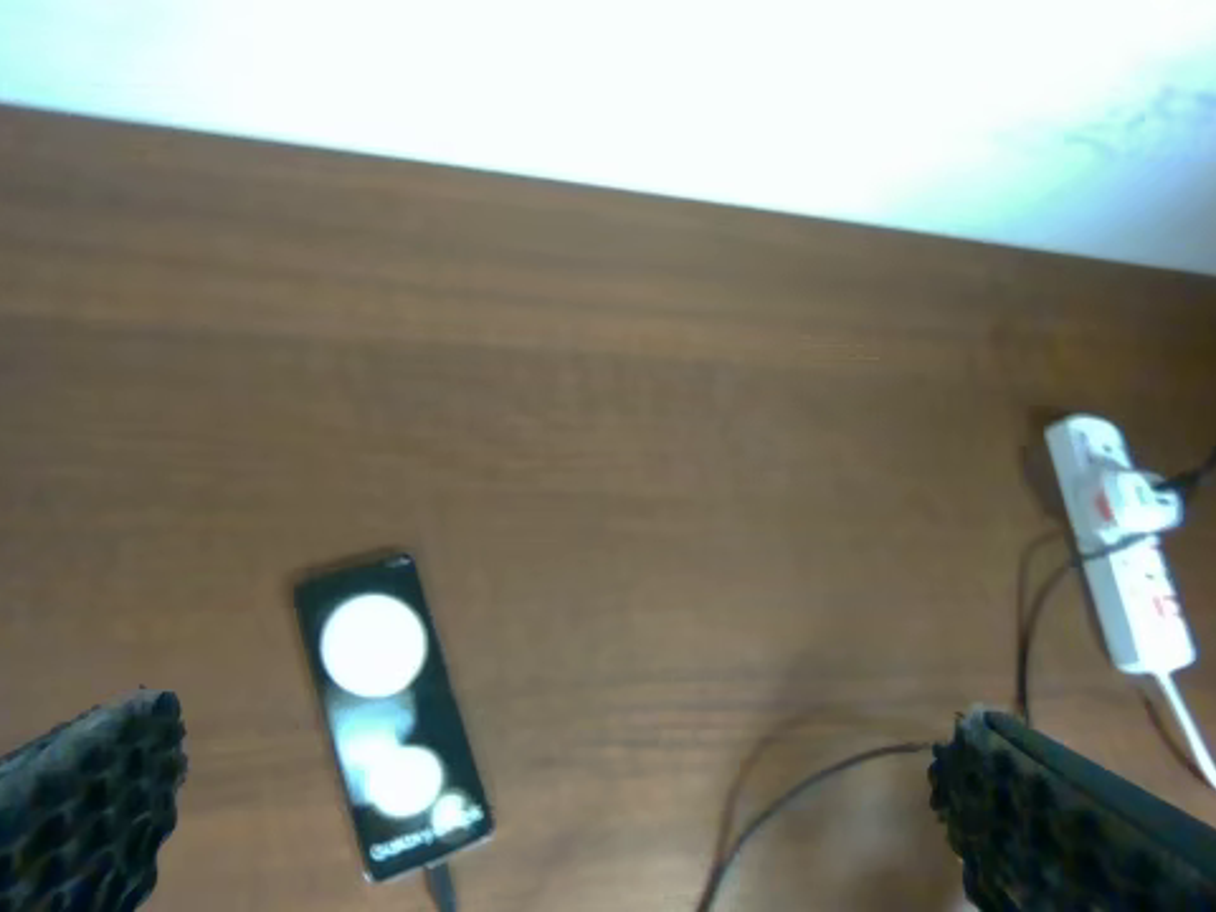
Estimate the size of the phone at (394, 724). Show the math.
True size: about 16.7 cm
Edge pixels: (350, 565), (434, 863)
Apparent size = sqrt((434 - 350)^2 + (863 - 565)^2) = 310 px
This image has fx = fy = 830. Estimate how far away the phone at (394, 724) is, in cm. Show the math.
Depth = focal length * true size / apparent size = 830 * 16.7 / 310 = 44.7 cm
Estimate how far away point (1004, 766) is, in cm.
8.8
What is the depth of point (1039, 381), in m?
0.735
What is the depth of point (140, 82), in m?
0.514
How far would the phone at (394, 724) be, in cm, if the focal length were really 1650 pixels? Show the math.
Depth = focal length * true size / apparent size = 1650 * 16.7 / 310 = 88.9 cm
